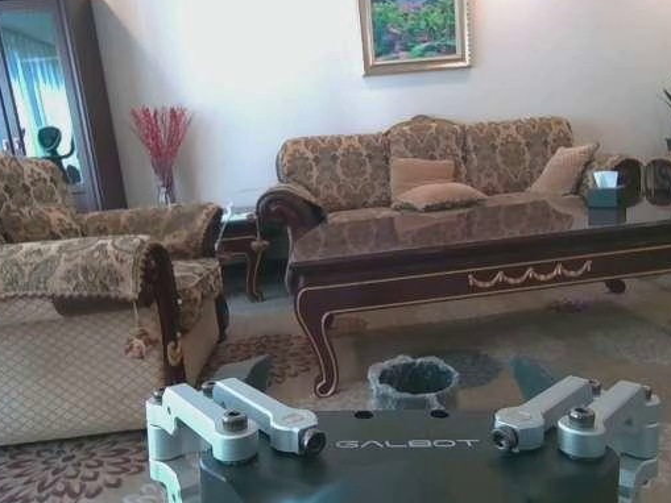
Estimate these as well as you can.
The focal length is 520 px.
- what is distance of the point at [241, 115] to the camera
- Depth: 375.4 cm.
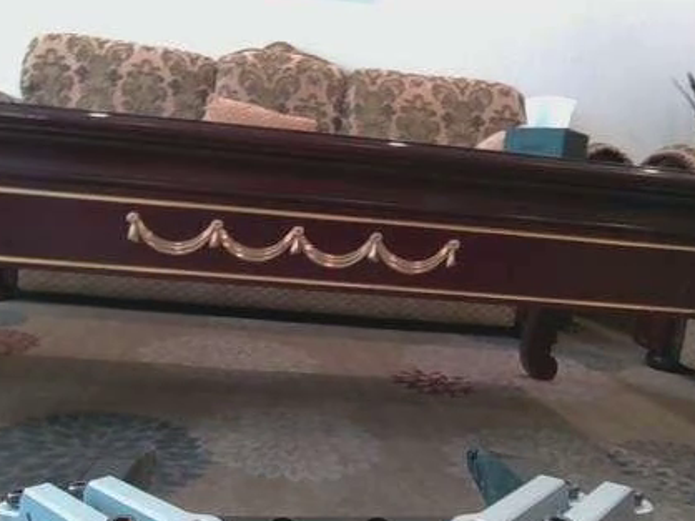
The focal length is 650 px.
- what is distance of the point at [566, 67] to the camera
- Depth: 314.7 cm.
